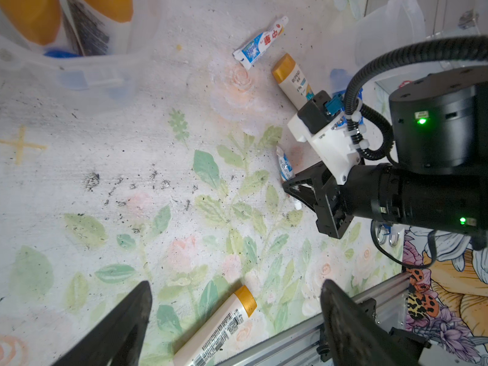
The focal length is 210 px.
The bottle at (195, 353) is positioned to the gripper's left.
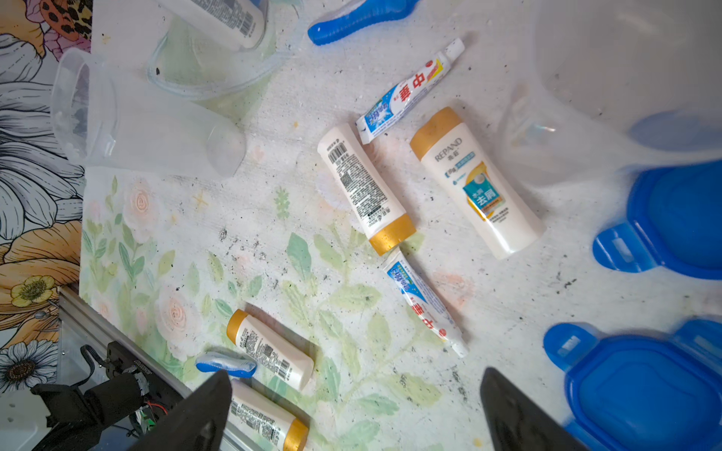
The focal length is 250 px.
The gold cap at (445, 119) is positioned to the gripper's right.
